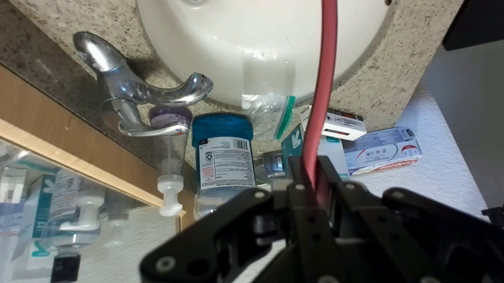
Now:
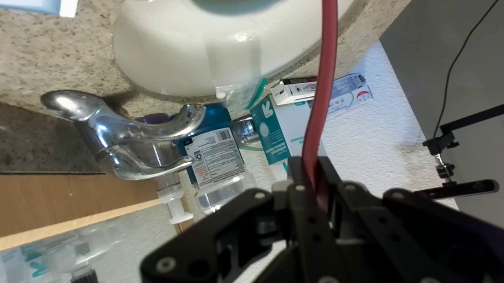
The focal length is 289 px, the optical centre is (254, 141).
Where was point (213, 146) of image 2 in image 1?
[226, 151]
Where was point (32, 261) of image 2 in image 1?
[36, 239]
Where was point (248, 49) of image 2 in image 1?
[283, 72]
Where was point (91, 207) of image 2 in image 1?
[81, 151]
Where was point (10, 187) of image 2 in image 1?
[9, 82]
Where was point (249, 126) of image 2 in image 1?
[279, 163]
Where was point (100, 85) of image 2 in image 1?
[124, 40]
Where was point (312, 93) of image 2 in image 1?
[344, 127]
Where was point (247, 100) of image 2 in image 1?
[275, 124]
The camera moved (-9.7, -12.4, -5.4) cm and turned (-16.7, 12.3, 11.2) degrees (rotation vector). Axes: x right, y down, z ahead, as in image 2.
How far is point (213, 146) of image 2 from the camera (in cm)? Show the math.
In image 1: (226, 151)
Lens distortion: small
Corrected for the turn = (226, 151) rotated by (16.7, -12.3, -11.2) degrees = (153, 76)
Disparity in y = 76 − 146 = -70 px
Pixels from centre = 76 − 141 = -65 px
Depth = (focal length × move down − pixels from centre × move ahead) / disparity = (289 × (-12.4) − (-65) × (-5.4)) / (-70) = (-3583.6 − 351) / (-70) = -3934.6 / (-70) = 56.2 cm
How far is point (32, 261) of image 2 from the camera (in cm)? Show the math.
In image 1: (36, 239)
Lens distortion: small
Corrected for the turn = (36, 239) rotated by (16.7, -12.3, -11.2) degrees = (-36, 212)
Disparity in x = -36 − 32 = -68 px
Pixels from centre = -36 − 254 = -290 px
Depth = (focal length × move right − pixels from centre × move ahead) / disparity = (289 × (-9.7) − (-290) × (-5.4)) / (-68) = (-2803.3 − 1566) / (-68) = -4369.3 / (-68) = 64.3 cm
